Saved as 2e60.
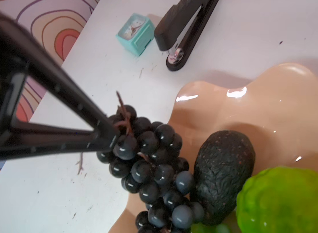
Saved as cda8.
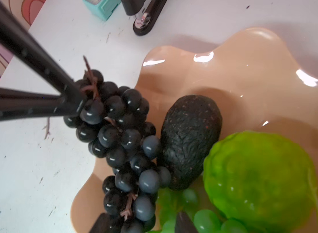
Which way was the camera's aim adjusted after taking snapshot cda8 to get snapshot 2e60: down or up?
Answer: up
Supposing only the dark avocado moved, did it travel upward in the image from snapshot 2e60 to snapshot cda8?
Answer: yes
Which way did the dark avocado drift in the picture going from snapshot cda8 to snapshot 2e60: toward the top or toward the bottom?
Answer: toward the bottom
